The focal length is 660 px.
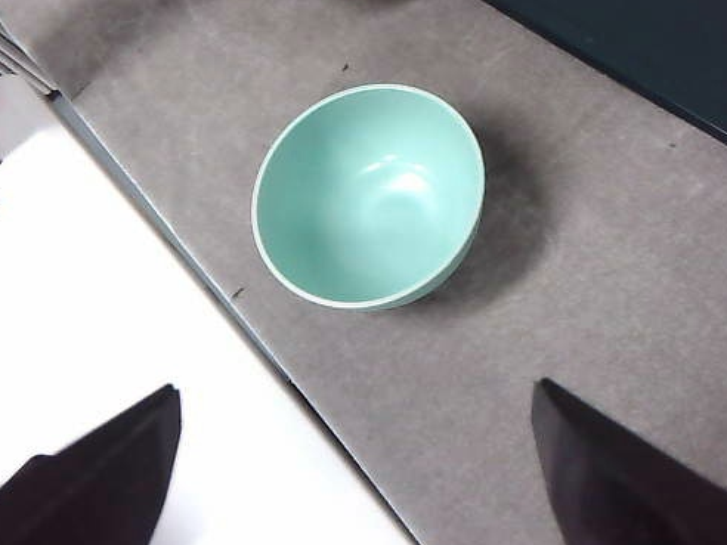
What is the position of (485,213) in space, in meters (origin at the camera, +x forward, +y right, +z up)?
(0.362, 0.066, 0.032)

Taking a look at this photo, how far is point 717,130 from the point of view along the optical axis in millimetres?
329

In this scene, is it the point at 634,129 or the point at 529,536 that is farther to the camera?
the point at 634,129

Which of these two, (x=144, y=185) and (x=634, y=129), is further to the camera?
(x=144, y=185)

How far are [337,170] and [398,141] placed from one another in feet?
0.124

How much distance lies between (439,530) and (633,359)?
4.77 inches

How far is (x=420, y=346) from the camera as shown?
35.1 cm

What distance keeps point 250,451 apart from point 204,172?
182 mm

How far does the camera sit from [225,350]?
0.386 meters

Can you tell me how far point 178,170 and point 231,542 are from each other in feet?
0.763

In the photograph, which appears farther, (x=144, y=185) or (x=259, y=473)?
(x=144, y=185)

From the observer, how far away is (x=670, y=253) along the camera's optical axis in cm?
32.4

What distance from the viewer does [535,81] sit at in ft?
1.230

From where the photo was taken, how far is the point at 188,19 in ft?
1.575

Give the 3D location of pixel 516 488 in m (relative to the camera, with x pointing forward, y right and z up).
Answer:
(0.315, 0.071, -0.100)

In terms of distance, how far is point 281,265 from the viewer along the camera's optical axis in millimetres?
331

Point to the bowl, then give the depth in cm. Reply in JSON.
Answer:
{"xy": [370, 197], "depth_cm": 37.8}

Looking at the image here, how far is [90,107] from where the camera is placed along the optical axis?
1.590 ft
